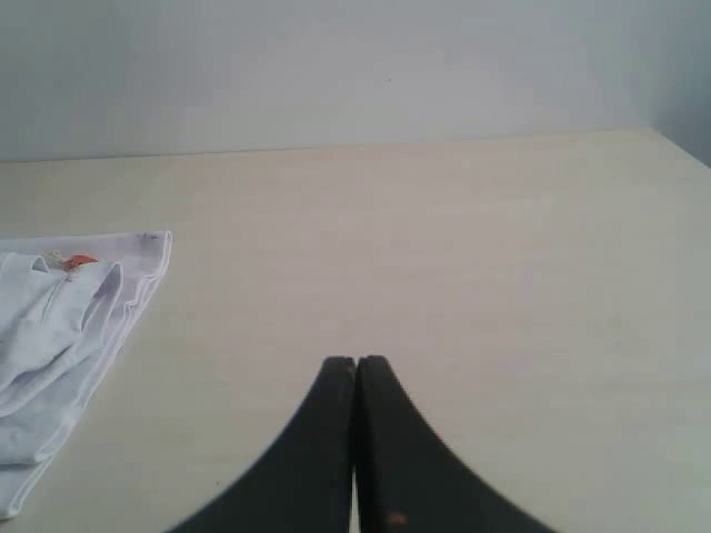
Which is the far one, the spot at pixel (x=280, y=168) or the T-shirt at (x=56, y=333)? the spot at pixel (x=280, y=168)
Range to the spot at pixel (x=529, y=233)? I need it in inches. 20.1 inches
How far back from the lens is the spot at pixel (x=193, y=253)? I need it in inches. 19.3 inches
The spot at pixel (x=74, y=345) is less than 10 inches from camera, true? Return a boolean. false
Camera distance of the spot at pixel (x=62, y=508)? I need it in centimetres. 29.5 centimetres
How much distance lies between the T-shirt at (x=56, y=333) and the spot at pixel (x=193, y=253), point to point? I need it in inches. 5.7 inches
